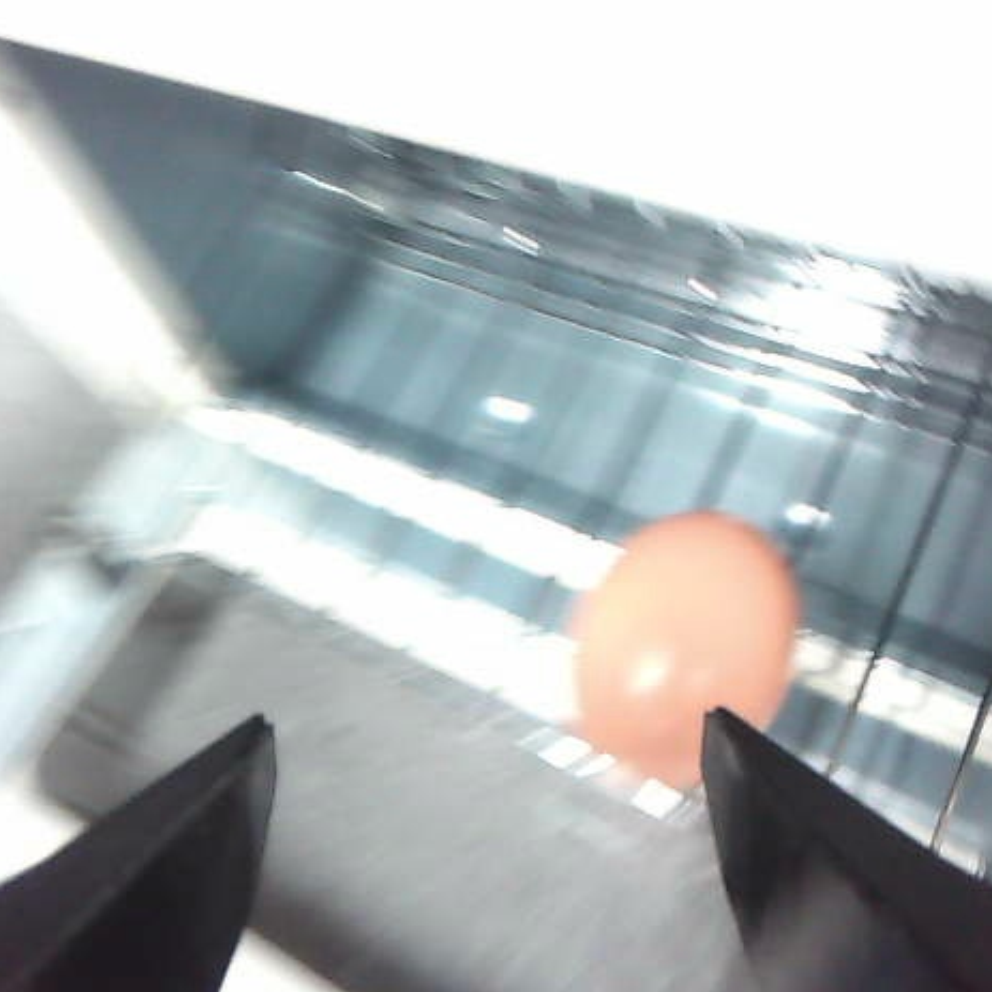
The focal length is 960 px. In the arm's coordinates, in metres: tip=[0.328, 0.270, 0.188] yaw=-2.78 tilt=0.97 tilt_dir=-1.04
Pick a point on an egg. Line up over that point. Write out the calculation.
Egg: at (684, 643)
Going straight down, the gripper lands at: (633, 953)
Offset right in the picture ≈ 0.024 m
Offset up in the picture ≈ 0.044 m
Picture right, in the arm's axes = (cos(yaw), sin(yaw)) = (cos(-2.78), sin(-2.78)) = (-0.935, -0.354)
Picture up, in the arm's axes = (-sin(yaw), cos(yaw)) = (0.354, -0.935)
Move = offset right × picture right + offset up × picture up = 0.024 × (-0.935, -0.354) + 0.044 × (0.354, -0.935) = (-0.007, -0.050) m
Target = tip + move = (0.328, 0.270) + (-0.007, -0.050) = (0.321, 0.220) m
Length of the move = √((-0.007)² + (-0.050)²) = 0.050 m
Lined up already (within 0.02 m)? 0.050 ≥ 0.02, so no
